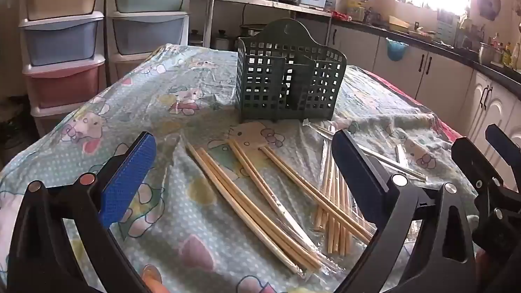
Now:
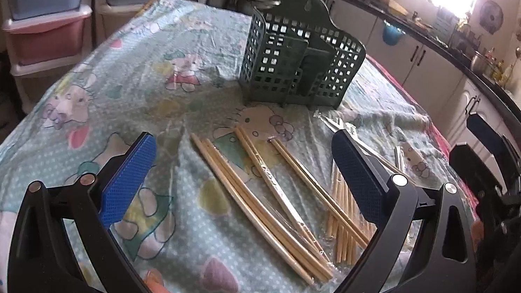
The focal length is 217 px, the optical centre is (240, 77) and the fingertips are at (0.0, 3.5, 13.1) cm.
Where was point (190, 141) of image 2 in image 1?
[185, 148]
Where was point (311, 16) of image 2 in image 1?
[293, 39]
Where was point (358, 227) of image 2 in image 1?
[351, 218]
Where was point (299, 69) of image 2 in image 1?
[283, 84]
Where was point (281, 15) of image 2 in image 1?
[264, 41]
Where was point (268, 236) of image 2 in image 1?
[252, 225]
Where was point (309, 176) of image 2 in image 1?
[297, 175]
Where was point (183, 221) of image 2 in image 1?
[170, 206]
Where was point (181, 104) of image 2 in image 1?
[181, 124]
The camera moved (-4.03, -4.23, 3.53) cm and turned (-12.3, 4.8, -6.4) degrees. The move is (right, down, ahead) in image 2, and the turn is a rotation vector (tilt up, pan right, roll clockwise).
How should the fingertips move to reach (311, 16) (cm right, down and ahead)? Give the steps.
Same point in image 1: (293, 39)
Lens distortion: too large to triangulate
Depth ≈ 32.9 cm
Right of the camera ≈ 11.6 cm
Down from the camera ≈ -9.7 cm
Offset = (right, down, depth) - fingertips = (11.6, -9.7, 32.9) - (0.0, 3.5, 13.1) = (11.6, -13.2, 19.8) cm
Between the fingers? no
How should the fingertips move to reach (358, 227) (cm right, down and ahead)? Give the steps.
Same point in image 1: (351, 218)
Lens distortion: too large to triangulate
Depth ≈ 15.2 cm
Right of the camera ≈ 11.7 cm
Down from the camera ≈ 15.0 cm
Offset = (right, down, depth) - fingertips = (11.7, 15.0, 15.2) - (0.0, 3.5, 13.1) = (11.7, 11.5, 2.1) cm
Between the fingers? no
